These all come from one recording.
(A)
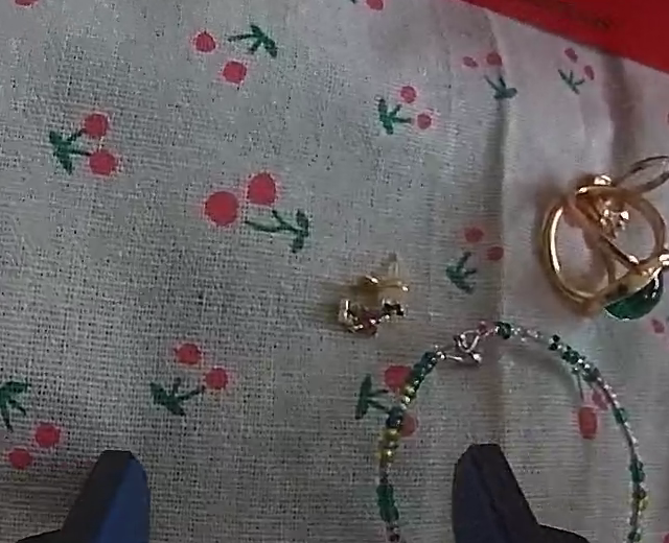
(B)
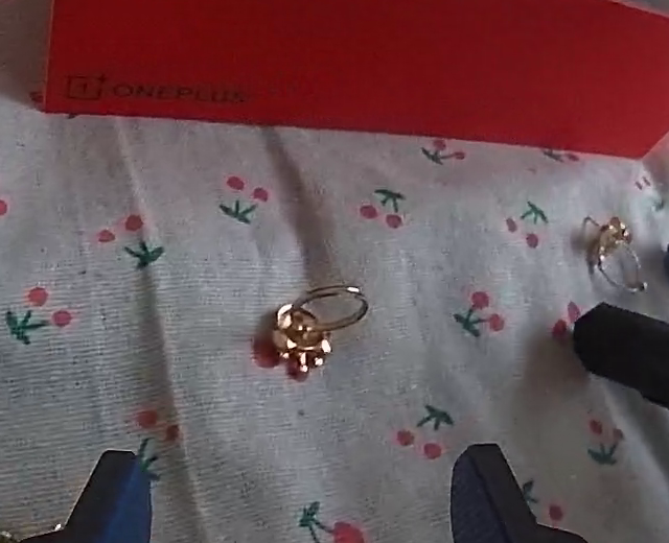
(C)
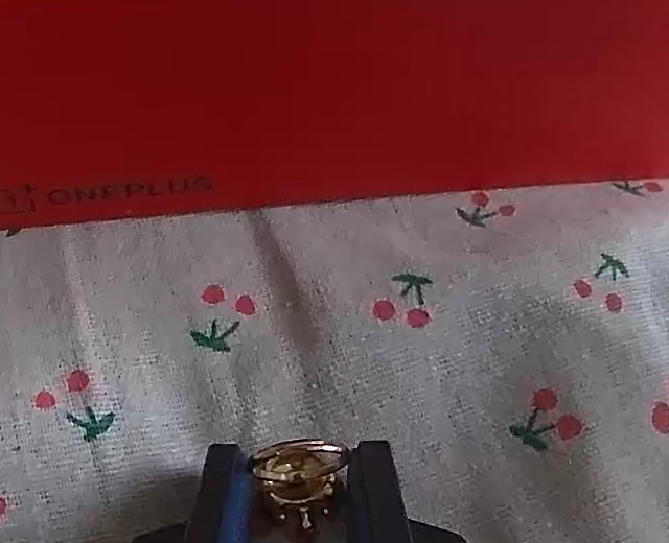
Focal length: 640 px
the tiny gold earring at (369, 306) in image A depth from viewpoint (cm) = 14
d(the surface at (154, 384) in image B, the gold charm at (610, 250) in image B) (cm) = 13
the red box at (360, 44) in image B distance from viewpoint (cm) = 16
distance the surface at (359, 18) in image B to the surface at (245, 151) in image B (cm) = 4
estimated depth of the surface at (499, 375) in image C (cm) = 13
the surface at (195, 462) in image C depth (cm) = 12
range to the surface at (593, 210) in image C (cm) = 16
